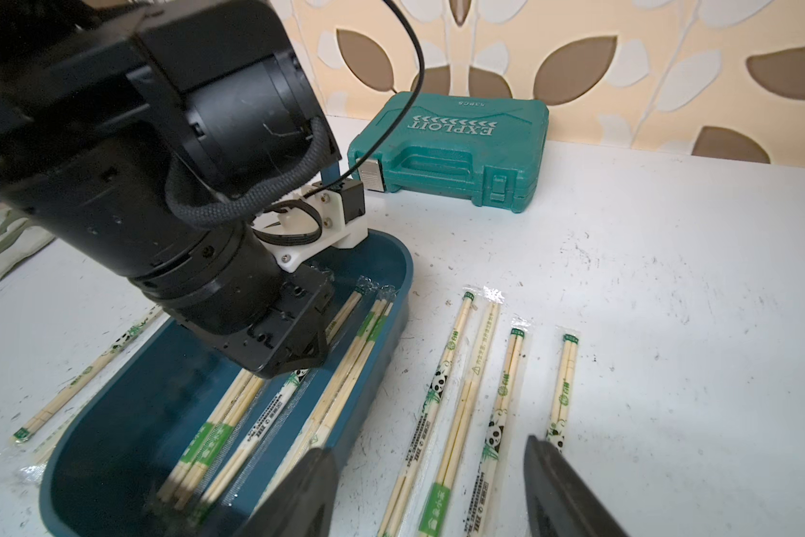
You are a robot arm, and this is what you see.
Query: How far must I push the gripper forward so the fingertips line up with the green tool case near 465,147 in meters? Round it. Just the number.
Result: 0.37
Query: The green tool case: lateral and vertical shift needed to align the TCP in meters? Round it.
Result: 0.05 right, 0.05 up
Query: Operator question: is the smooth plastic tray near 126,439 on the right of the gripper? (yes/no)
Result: No.
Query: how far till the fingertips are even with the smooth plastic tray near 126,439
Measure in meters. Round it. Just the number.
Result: 0.09
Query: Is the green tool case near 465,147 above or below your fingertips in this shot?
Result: Above.
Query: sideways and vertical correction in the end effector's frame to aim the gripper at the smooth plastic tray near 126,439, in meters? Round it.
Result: 0.21 left, 0.11 down
